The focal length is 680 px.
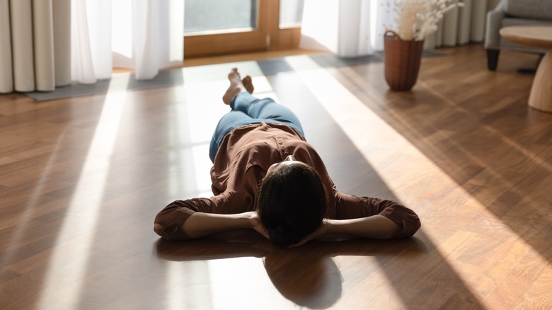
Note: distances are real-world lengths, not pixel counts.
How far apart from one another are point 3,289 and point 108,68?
7.85ft

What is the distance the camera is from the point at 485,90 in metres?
3.94

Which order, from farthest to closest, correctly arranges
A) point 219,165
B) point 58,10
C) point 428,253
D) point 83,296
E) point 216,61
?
1. point 216,61
2. point 58,10
3. point 219,165
4. point 428,253
5. point 83,296

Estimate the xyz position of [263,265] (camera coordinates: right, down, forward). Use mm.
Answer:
(-33, 292, 1781)

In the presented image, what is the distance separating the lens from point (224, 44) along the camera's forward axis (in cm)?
477

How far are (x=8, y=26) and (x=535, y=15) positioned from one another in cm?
318

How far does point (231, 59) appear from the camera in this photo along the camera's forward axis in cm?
461

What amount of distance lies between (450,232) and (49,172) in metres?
1.39

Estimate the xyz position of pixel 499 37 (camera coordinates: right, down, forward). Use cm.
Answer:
(146, -77, 443)

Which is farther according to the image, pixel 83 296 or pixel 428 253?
pixel 428 253

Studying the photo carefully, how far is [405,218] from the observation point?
1922 millimetres

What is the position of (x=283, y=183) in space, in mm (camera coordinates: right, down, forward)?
(19, 74, 1735)

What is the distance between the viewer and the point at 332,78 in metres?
4.15

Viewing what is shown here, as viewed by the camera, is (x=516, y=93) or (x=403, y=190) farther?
(x=516, y=93)

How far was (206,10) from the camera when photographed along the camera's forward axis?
4.60 m

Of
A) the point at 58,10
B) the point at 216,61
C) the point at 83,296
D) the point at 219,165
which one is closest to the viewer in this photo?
the point at 83,296

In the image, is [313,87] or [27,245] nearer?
[27,245]

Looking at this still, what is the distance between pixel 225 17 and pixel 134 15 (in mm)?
1011

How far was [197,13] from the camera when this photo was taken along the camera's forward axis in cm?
455

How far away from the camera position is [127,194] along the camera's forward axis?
2232mm

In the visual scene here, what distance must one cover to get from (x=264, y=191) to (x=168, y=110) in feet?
5.31

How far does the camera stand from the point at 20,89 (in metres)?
3.43

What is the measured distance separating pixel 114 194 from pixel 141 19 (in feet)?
6.12
